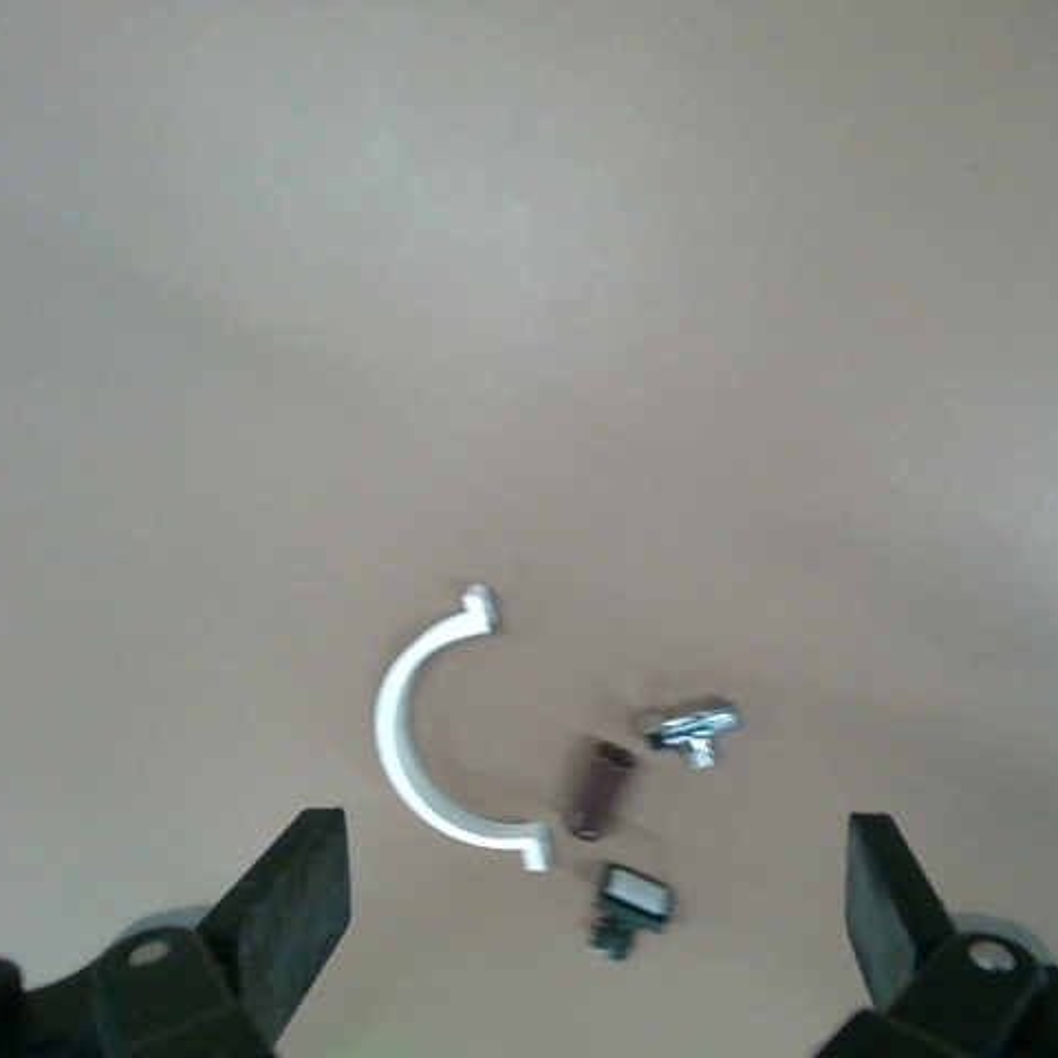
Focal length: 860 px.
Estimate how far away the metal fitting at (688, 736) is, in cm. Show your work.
Actual size ≈ 5.8 cm
Opposite edges: (654, 748), (738, 721)
Apparent size = √((738 - 654)² + (748 - 721)²) = 88 px
Depth = focal length × actual size / apparent size = 860 × 5.8 / 88 = 56.7 cm
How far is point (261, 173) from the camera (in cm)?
53.8
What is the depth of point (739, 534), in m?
0.55
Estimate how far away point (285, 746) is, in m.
0.61
